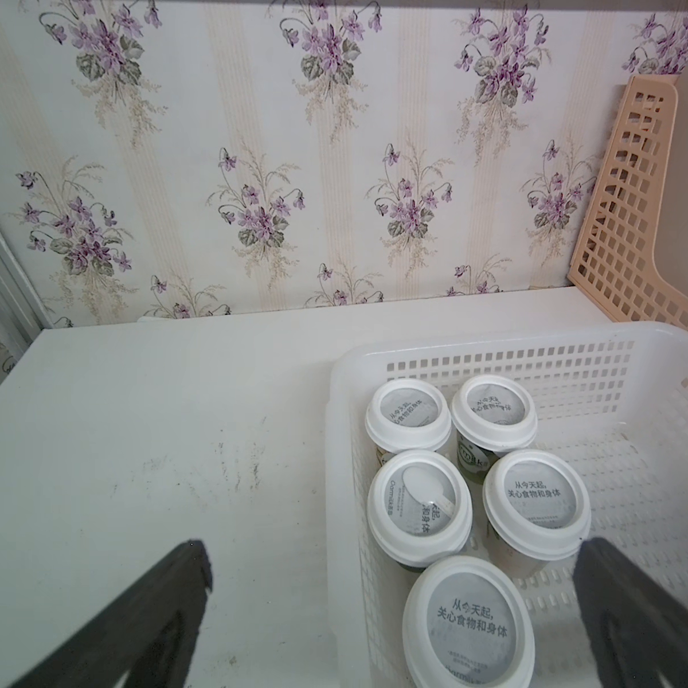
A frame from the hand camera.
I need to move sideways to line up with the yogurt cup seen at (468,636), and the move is 1.6 inches right.
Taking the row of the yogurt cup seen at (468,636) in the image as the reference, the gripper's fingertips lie above it.
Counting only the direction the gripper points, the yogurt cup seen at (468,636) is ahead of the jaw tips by 2.2 inches.
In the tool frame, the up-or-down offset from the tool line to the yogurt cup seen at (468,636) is 5.6 inches down.
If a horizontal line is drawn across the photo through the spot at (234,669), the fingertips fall above it.
